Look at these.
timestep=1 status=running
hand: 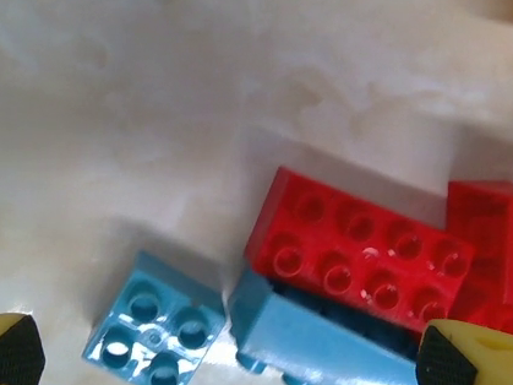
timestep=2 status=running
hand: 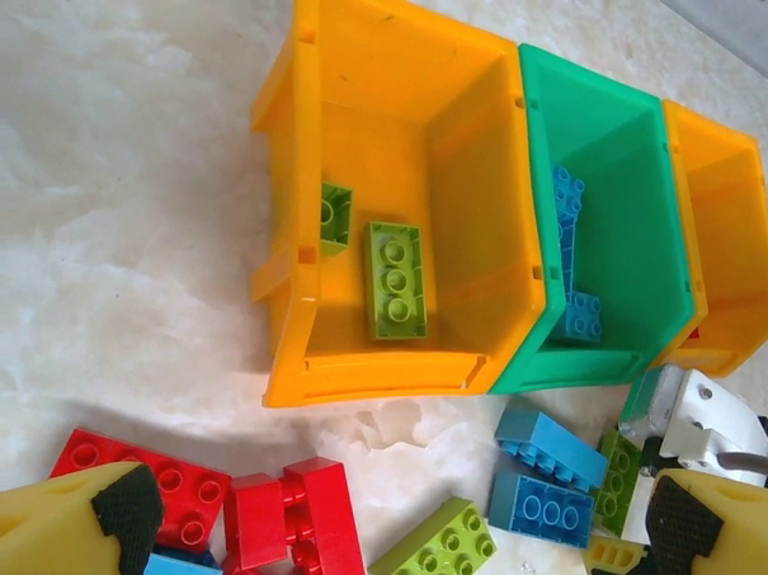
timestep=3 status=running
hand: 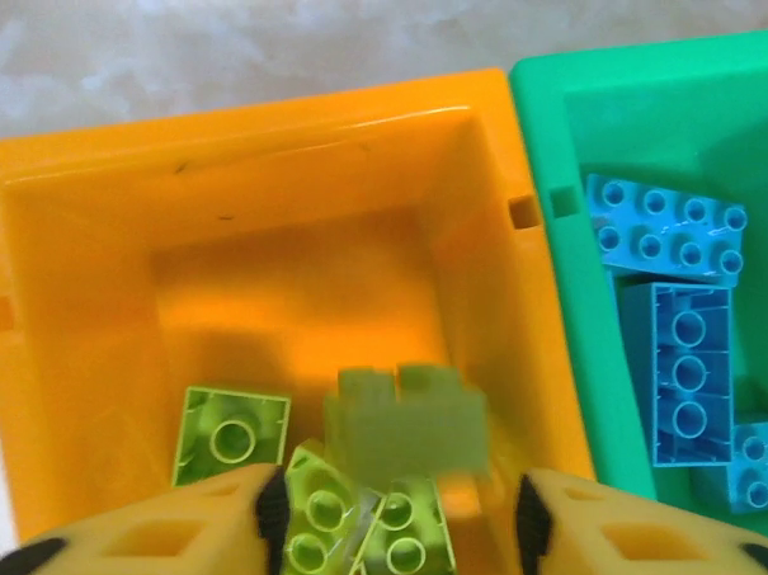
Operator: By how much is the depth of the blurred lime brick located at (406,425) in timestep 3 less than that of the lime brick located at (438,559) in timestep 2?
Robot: 12.8 centimetres
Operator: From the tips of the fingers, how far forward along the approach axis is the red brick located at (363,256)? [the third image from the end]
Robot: ~4.8 centimetres
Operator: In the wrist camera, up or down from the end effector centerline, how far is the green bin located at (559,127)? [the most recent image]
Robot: Up by 5.9 centimetres
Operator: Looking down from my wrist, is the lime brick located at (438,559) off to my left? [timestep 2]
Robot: No
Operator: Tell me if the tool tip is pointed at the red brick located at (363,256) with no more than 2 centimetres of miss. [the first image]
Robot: No
